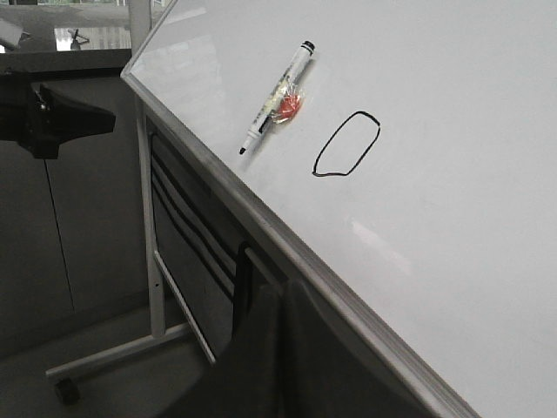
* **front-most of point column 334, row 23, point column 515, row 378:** Point column 515, row 378.
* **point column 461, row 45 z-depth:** 0.349 m.
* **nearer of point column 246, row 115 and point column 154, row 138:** Point column 246, row 115.
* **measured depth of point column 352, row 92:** 0.409 m.
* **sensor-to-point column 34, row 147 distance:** 0.364 m.
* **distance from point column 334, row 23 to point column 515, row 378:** 0.374 m.
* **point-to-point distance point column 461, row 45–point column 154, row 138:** 0.625 m.
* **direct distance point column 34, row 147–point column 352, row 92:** 0.286 m.
